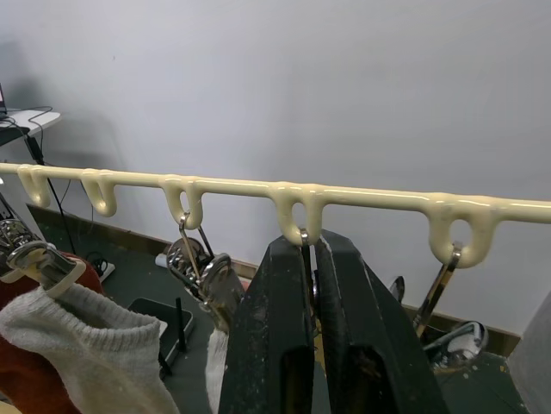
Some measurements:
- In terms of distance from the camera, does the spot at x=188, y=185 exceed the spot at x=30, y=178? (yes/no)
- no
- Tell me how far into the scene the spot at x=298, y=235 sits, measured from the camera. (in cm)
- about 9.2 centimeters
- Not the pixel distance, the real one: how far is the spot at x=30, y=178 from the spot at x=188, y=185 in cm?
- about 7.5 centimeters
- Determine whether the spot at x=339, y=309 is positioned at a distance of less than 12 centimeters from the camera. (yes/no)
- yes
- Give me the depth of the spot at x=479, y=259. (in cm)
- about 8.8 centimeters
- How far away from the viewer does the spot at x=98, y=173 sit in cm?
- about 11.5 centimeters
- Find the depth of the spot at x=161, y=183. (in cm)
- about 10.6 centimeters
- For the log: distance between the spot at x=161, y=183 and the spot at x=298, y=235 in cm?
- about 4.7 centimeters
